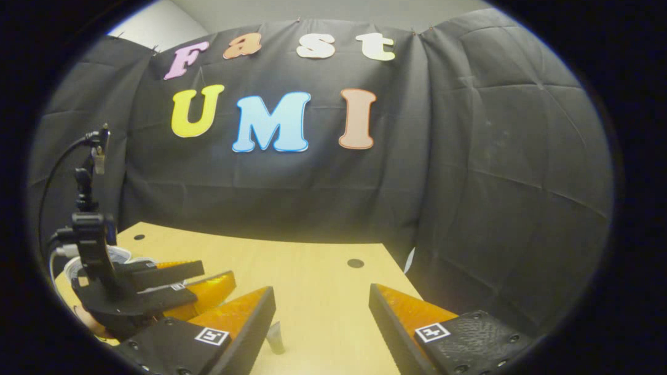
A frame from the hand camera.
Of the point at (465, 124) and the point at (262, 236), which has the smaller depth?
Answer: The point at (465, 124)
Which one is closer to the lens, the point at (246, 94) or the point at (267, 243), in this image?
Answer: The point at (267, 243)
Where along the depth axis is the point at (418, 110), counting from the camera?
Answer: Roughly 33.1 inches
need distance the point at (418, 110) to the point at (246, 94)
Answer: Roughly 33.0 inches
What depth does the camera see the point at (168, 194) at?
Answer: Roughly 30.1 inches
